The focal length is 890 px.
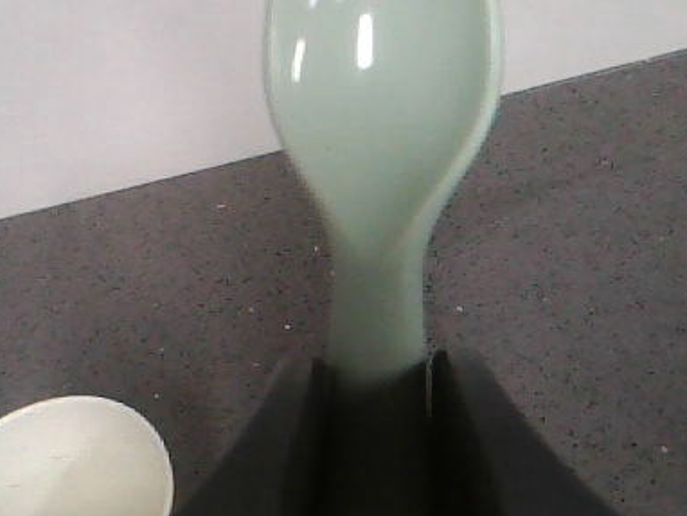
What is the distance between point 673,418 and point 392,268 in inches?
14.77

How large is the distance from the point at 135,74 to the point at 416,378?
17.16 inches

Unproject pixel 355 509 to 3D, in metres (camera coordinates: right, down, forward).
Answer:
(0.002, 0.030, 0.109)

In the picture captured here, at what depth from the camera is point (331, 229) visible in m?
0.12

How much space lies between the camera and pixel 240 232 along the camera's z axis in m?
0.56

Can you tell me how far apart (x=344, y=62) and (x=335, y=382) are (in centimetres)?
4.6

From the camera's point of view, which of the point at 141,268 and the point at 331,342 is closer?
the point at 331,342

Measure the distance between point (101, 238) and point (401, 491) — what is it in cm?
48.3

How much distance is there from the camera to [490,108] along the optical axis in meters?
0.12

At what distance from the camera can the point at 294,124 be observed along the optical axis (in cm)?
12.8

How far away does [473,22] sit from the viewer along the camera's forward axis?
12.6cm

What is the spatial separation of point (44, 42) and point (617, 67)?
0.37 metres

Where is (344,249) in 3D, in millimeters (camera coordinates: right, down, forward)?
(0, -1, 122)

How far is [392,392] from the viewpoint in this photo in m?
0.11

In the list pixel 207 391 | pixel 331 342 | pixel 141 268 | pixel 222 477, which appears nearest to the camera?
pixel 222 477

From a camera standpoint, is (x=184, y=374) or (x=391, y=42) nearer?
(x=391, y=42)

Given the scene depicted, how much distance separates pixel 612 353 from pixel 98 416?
0.27m

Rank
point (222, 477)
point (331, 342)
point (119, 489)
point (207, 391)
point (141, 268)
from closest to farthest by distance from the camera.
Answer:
point (222, 477) < point (331, 342) < point (119, 489) < point (207, 391) < point (141, 268)

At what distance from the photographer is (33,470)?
0.37 metres

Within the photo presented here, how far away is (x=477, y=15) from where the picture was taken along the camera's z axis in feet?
0.41

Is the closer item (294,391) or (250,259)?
(294,391)

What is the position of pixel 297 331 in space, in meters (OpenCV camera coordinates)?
(-0.025, 0.041, 0.508)

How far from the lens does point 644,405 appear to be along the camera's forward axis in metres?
0.46
